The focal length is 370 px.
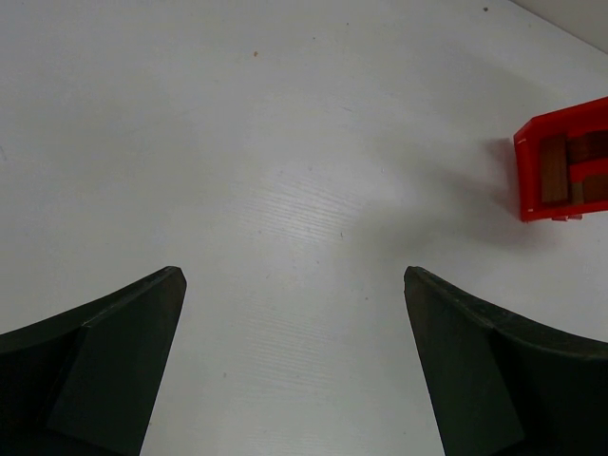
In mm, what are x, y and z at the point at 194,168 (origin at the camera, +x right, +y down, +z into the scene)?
(-110, -63, 363)

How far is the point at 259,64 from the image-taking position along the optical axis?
0.403m

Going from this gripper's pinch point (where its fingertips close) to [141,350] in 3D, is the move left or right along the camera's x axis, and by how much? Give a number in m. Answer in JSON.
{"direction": "left", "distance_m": 0.045}

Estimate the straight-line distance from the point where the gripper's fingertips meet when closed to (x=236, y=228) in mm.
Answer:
227

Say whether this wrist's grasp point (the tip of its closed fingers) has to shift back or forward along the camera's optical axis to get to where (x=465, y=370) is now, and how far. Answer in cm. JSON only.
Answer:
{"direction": "back", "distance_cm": 5.6}

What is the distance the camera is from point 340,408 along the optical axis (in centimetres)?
37.2

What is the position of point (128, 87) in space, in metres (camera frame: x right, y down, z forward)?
(-0.171, -0.140, 0.355)

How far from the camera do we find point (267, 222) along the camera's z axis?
14.87 inches

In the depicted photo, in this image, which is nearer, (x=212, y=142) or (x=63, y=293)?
(x=63, y=293)

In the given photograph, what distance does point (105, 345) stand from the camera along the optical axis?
0.094 m

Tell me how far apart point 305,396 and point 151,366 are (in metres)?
0.273

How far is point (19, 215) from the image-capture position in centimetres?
31.0

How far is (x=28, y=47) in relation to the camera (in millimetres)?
332

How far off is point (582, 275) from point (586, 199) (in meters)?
0.146

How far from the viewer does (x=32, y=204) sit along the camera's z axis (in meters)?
0.314

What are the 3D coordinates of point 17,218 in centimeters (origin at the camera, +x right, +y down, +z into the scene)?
(-24.3, -1.3, 30.9)

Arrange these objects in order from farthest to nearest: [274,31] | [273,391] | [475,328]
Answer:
1. [274,31]
2. [273,391]
3. [475,328]

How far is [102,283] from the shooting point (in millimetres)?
322

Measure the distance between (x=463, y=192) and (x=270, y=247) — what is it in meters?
0.258

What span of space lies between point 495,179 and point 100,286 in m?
0.472

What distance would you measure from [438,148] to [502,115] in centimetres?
12.7

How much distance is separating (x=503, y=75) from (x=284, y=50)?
12.69 inches

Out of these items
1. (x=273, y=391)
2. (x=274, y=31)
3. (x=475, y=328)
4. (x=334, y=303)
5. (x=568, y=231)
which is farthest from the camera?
(x=568, y=231)

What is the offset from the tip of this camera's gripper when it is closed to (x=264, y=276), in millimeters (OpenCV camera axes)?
(-36, 27, 219)

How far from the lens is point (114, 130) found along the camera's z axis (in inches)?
13.56

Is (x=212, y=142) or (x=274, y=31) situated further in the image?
(x=274, y=31)

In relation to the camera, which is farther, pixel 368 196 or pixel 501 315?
pixel 368 196
